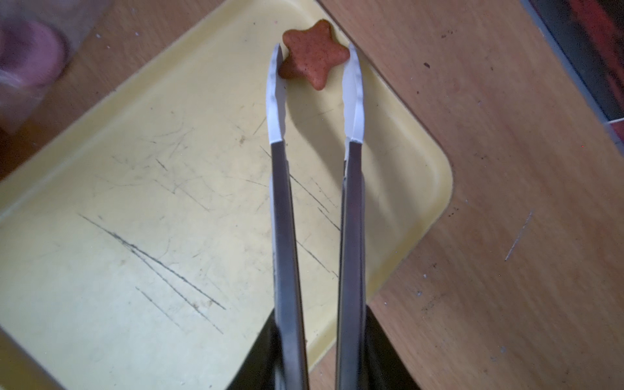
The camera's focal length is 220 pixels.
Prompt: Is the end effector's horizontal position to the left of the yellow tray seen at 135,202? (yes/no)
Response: no

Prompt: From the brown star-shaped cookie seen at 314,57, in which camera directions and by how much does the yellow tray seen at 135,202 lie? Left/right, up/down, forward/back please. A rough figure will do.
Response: left: 13 cm; down: 10 cm; back: 1 cm

